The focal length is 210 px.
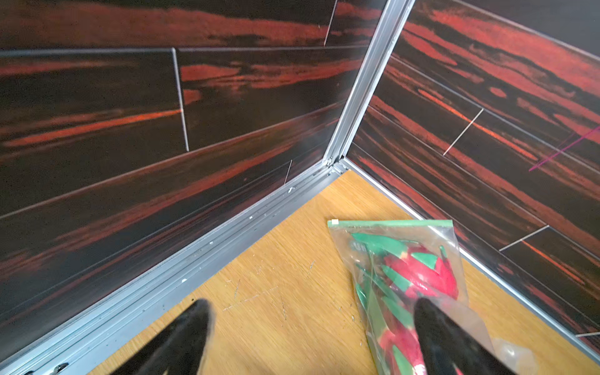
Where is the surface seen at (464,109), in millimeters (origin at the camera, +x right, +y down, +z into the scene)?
(296, -143, 397)

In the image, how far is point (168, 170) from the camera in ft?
0.83

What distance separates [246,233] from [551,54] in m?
0.55

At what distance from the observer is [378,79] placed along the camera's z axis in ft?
1.52

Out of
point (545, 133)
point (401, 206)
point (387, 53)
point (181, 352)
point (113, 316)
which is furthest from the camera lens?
point (401, 206)

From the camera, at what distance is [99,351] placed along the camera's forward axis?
0.819 ft

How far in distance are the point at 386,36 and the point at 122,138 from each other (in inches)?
17.73

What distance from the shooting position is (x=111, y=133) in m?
0.18

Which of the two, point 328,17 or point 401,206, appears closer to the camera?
point 328,17

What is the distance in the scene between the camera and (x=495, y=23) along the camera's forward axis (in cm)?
32.8

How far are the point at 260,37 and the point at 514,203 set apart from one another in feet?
1.74

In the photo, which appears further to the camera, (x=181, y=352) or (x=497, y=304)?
(x=497, y=304)

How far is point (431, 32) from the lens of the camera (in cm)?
38.3

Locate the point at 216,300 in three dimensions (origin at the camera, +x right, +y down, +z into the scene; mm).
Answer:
(-133, 151, 307)

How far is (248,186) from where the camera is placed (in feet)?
1.32

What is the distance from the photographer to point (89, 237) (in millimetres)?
231

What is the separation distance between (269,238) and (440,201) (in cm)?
40.7

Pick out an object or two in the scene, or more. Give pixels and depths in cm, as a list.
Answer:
- white slider (334,221): 43.4 cm
